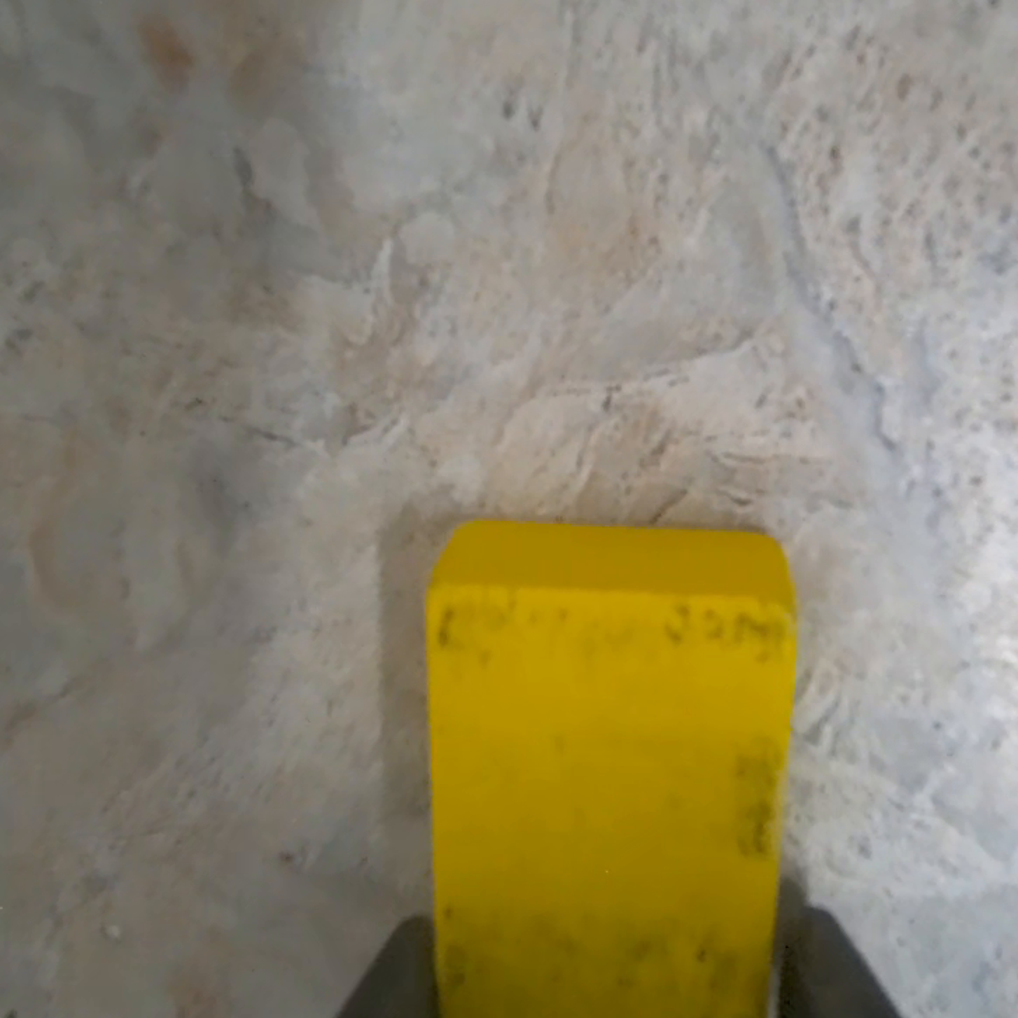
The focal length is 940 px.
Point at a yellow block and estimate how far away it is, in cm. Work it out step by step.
Pixel: (609, 640)
Edges: (434, 866), (777, 866)
Size in pixels = 777 - 434 = 343 px
Actual size ≈ 2.9 cm
Depth = focal length · actual size / size in pixels = 940 · 2.9 / 343 = 7.9 cm
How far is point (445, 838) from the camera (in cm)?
7.9
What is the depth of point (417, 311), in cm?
8.1
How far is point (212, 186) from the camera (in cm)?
7.9
